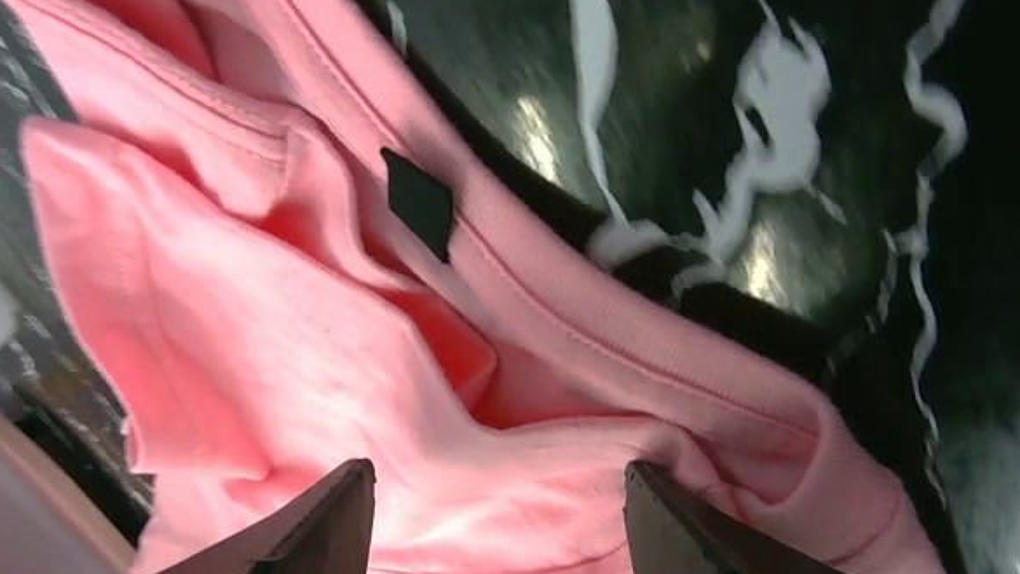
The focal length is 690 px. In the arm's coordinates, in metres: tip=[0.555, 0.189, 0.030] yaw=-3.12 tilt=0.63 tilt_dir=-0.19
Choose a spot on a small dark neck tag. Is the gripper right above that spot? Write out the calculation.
Small dark neck tag: pixel (419, 203)
Going straight down, the gripper lands at: (496, 467)
Error right in the picture ≈ -0.021 m
Error up in the picture ≈ 0.054 m
Picture right, in the arm's axes = (cos(yaw), sin(yaw)) = (cos(-3.12), sin(-3.12)) = (-1.000, -0.022)
Picture up, in the arm's axes = (-sin(yaw), cos(yaw)) = (0.022, -1.000)
Move = error right * picture right + error up * picture up = -0.021 * (-1.000, -0.022) + 0.054 * (0.022, -1.000) = (0.022, -0.054) m
Target = tip + move = (0.555, 0.189) + (0.022, -0.054) = (0.577, 0.135) m
Length of the move = sqrt(0.022^2 + (-0.054)^2) = 0.058 m
Lined up (within 0.02 m)? 0.058 >= 0.02, so no
